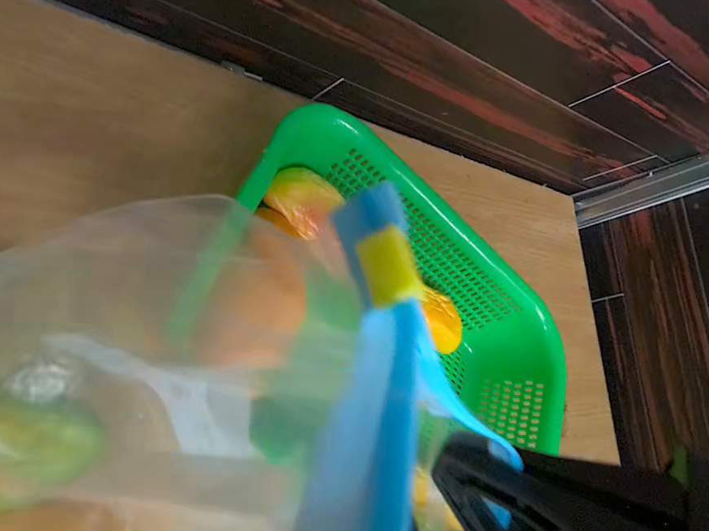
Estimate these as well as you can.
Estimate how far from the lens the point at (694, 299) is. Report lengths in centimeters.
73.9 centimeters.
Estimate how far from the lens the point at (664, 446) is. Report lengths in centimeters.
75.1 centimeters.
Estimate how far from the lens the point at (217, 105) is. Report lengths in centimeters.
48.5 centimeters.
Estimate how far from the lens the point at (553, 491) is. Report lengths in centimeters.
18.0 centimeters.
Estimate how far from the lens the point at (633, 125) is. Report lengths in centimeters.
63.8 centimeters.
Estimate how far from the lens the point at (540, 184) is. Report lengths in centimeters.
82.2 centimeters.
